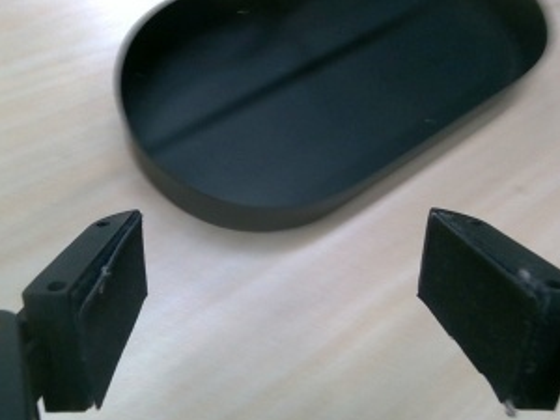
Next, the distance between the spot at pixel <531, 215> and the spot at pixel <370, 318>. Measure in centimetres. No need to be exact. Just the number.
12
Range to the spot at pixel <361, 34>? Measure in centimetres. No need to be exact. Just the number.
29
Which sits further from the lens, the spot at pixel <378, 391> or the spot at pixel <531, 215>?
spot at pixel <531, 215>
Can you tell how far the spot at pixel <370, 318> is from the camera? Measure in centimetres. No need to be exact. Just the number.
20
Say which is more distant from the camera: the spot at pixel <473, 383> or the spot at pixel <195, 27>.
spot at pixel <195, 27>
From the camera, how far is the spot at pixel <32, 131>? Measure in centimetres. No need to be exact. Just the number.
21
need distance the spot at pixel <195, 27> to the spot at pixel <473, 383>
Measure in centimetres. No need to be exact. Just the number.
25
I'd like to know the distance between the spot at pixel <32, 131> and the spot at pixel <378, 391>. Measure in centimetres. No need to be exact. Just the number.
22
